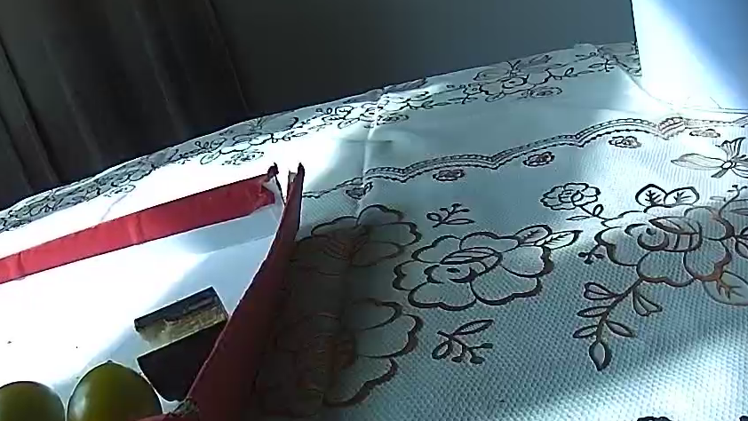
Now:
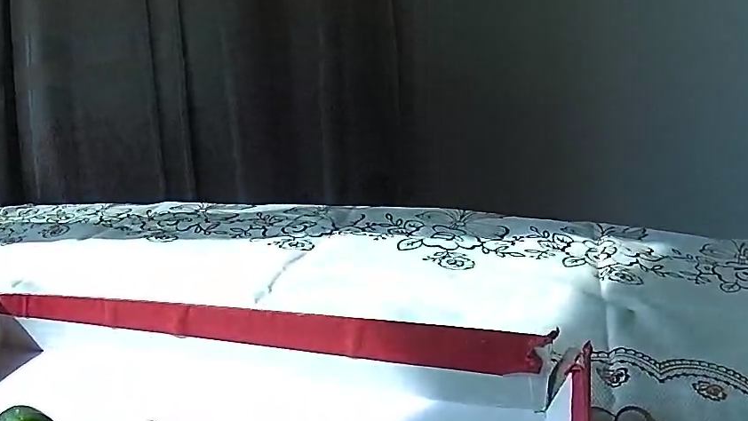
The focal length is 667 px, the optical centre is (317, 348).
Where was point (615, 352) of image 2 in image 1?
[366, 174]
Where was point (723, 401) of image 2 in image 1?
[461, 178]
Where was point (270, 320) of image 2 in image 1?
[75, 239]
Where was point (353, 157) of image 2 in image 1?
[200, 111]
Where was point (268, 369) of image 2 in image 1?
[86, 277]
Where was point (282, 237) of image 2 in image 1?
[111, 190]
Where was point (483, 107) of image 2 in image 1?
[302, 27]
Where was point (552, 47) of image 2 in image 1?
out of view
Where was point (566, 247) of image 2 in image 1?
[345, 114]
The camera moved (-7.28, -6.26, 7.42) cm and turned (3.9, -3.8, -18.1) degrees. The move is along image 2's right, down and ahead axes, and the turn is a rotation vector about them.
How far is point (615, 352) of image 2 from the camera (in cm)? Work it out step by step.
Match in image 1: (366, 174)
Lens distortion: too large to triangulate
Depth ≈ 32.5 cm
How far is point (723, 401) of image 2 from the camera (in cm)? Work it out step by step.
Match in image 1: (461, 178)
Lens distortion: too large to triangulate
Depth ≈ 27.9 cm
